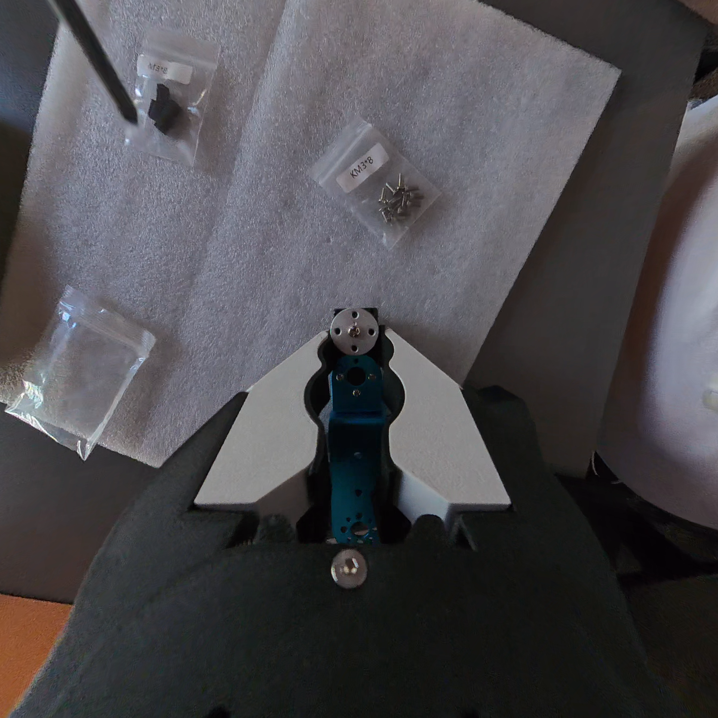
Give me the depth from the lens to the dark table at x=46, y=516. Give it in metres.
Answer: 0.208
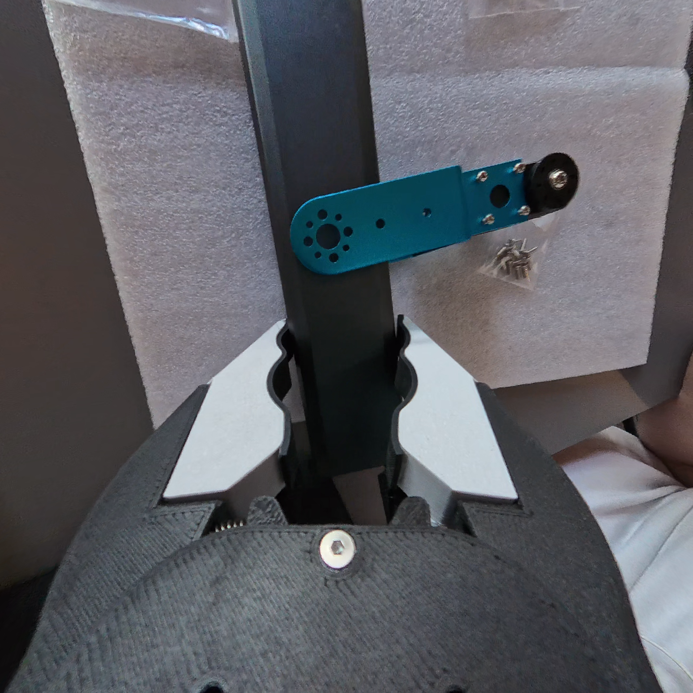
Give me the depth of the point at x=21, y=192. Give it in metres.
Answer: 0.129
